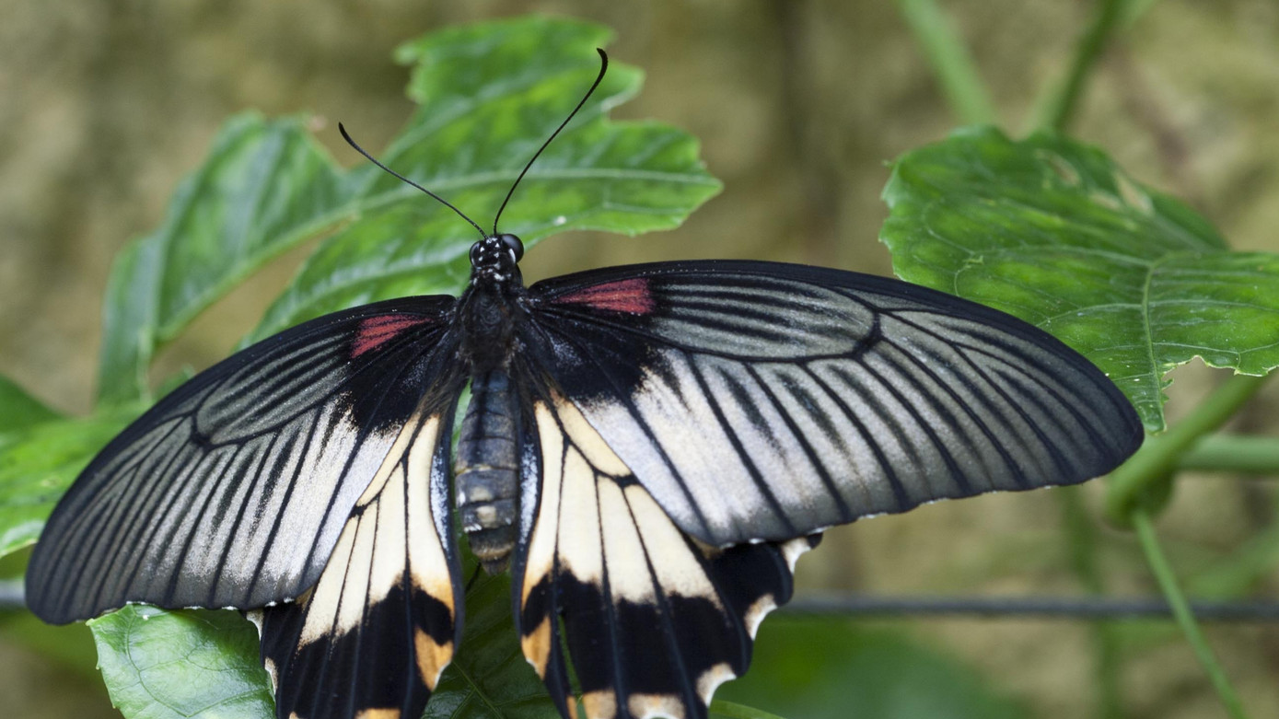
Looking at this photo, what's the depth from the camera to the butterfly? Around 20.3 cm.
